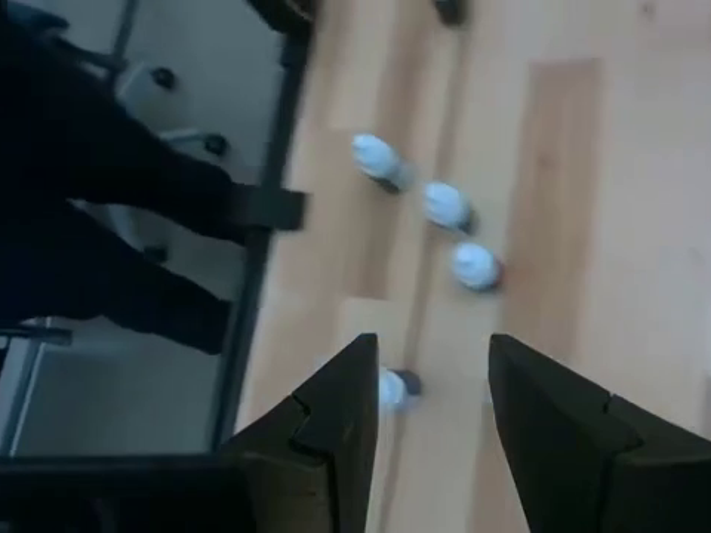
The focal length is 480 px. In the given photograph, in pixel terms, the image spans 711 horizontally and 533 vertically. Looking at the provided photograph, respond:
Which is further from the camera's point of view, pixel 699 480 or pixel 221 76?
pixel 221 76

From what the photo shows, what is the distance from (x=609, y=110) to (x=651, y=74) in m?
0.03

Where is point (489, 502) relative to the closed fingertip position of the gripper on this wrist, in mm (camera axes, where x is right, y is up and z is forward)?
(44, -91, 110)

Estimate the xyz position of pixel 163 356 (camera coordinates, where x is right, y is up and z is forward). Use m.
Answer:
(-0.574, -0.270, 1.480)

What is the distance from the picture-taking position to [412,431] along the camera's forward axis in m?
0.24

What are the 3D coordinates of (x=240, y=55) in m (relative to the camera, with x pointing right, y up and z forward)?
(-0.369, 0.683, 1.580)

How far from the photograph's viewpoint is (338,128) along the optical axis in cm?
30.0

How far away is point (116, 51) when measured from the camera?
72.83 inches

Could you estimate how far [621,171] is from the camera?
0.22m

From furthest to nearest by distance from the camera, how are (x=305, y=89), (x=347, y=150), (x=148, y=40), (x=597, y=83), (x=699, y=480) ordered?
1. (x=148, y=40)
2. (x=305, y=89)
3. (x=347, y=150)
4. (x=597, y=83)
5. (x=699, y=480)

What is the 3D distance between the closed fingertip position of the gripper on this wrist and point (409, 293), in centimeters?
14.9

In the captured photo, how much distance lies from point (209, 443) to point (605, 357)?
226mm

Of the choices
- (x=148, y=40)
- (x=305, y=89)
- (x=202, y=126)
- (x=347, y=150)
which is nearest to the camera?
(x=347, y=150)

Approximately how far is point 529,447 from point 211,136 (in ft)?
5.09

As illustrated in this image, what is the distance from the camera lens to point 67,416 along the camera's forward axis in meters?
1.61

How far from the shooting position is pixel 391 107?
0.939 ft

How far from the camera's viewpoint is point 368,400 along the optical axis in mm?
83

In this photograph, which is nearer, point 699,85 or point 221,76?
point 699,85

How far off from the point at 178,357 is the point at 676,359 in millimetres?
1436

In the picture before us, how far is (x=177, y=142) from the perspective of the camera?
4.982 feet

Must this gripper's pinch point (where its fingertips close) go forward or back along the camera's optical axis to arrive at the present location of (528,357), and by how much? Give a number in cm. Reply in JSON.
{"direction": "back", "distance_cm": 1.9}

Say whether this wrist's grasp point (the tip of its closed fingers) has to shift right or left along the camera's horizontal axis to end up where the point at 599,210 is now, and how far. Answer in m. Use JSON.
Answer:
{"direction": "right", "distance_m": 0.099}

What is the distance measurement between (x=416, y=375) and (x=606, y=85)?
0.577ft

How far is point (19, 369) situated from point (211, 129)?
1.08m

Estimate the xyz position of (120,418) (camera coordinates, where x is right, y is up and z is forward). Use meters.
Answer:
(-0.714, -0.464, 1.505)

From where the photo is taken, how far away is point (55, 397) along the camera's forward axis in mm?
1658

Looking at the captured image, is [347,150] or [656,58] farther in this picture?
[347,150]
